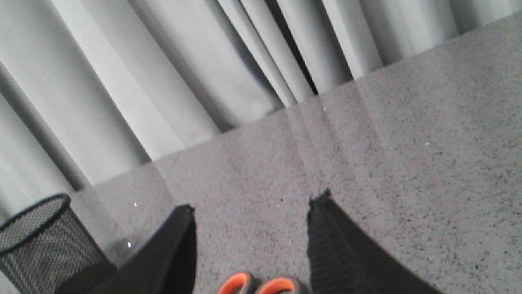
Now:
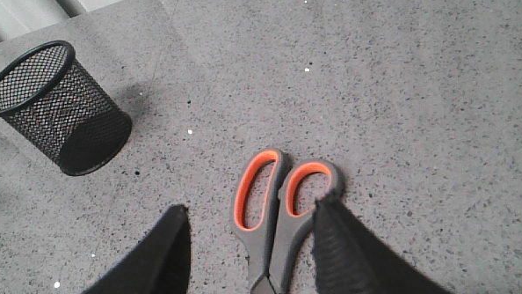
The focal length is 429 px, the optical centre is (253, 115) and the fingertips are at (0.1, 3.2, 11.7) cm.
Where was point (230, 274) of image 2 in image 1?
out of view
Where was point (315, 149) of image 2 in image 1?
[284, 270]
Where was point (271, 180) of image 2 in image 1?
out of view
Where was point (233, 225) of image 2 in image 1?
out of view
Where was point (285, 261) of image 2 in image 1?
out of view
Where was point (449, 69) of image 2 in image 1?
[396, 190]
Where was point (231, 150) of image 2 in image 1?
[206, 282]
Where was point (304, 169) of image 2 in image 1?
[271, 286]
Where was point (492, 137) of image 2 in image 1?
[436, 239]
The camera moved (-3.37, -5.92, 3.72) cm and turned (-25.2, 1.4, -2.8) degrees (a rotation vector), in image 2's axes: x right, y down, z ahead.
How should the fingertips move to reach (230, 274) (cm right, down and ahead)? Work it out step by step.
In image 1: out of view, so can't triangulate
Depth ≈ 28.3 cm
Right of the camera ≈ -1.5 cm
Down from the camera ≈ 10.3 cm
Offset = (right, down, depth) - fingertips = (-1.5, 10.3, 28.3) - (0.1, 3.2, 11.7) = (-1.6, 7.1, 16.6) cm
Is that point where the fingertips would close? no
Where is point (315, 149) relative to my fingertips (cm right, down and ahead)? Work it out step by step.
In image 1: (284, 270)
Lens distortion: small
With the camera's turn undone = (284, 270) rotated by (25.2, -1.4, 2.8) degrees = (269, 76)
Disparity in y = 76 - 149 = -73 px
Pixels from centre = 76 - 115 = -39 px
Depth = (focal length × move down - pixels from centre × move ahead) / disparity = (429 × (-5.92) - (-39) × 3.72) / (-73) = (-2539.68 - (-145.08)) / (-73) = -2394.6 / (-73) = 32.8 cm
Right of the camera = (x - centre x) × depth / focal length = (315 - 253) × 32.8 / 429 = 4.7 cm
Down from the camera = (y - centre y) × depth / focal length = (149 - 115) × 32.8 / 429 = 2.6 cm
Offset = (right, down, depth) - fingertips = (4.7, 2.6, 32.8) - (0.1, 3.2, 11.7) = (4.6, -0.6, 21.1) cm
Is that point where the fingertips would close? no
